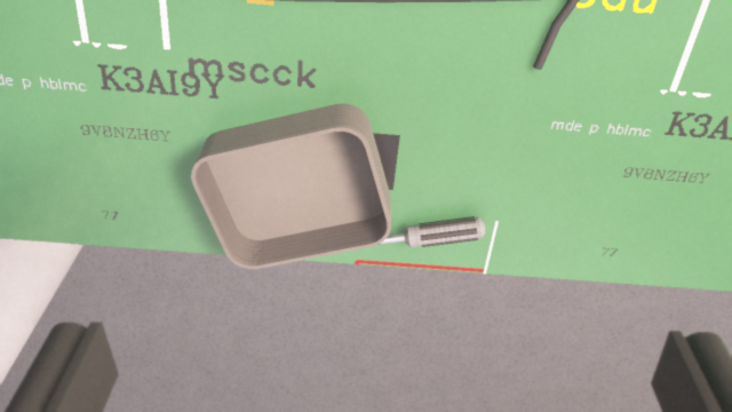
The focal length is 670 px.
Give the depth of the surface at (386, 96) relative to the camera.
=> Depth: 0.372 m.
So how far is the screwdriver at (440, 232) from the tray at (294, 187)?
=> I'd say 0.094 m.
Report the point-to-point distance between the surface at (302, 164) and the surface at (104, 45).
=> Straight line: 0.125 m.
